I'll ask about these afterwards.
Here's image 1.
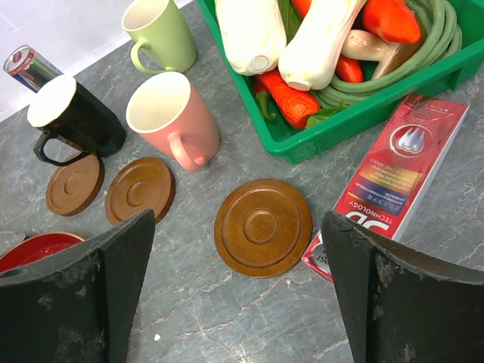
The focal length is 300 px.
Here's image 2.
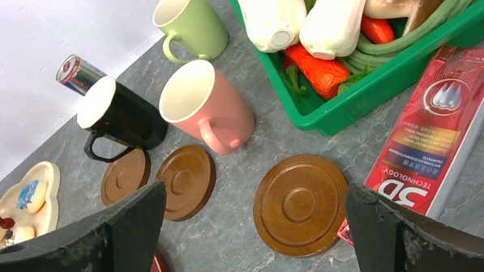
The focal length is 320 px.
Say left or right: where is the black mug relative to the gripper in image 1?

Left.

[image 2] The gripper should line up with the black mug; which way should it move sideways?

Left.

